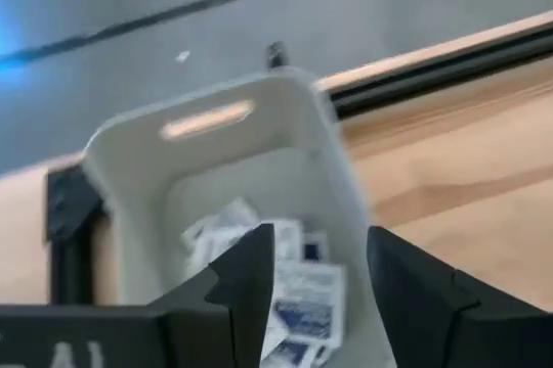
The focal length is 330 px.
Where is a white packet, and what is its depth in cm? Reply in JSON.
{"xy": [308, 282], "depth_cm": 22.1}
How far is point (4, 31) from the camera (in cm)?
166.0
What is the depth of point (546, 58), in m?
0.275
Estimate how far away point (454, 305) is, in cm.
6.1
